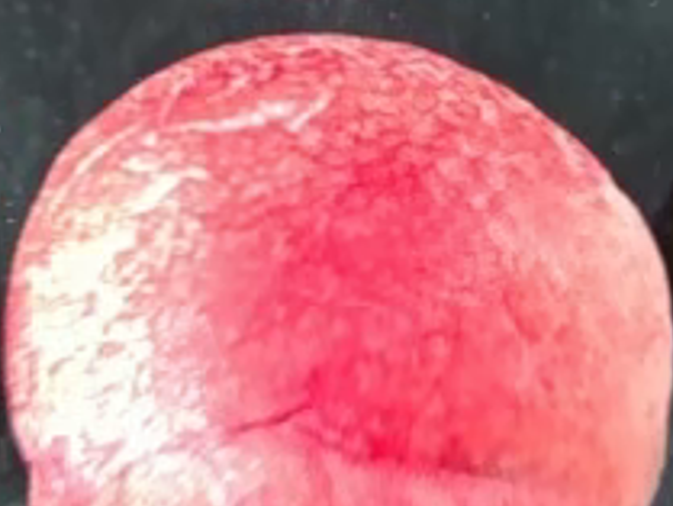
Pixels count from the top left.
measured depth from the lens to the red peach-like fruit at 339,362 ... 7.7 cm.
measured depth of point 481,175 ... 8.6 cm.
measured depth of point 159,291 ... 8.0 cm.
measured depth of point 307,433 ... 7.7 cm.
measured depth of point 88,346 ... 8.2 cm.
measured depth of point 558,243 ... 8.5 cm.
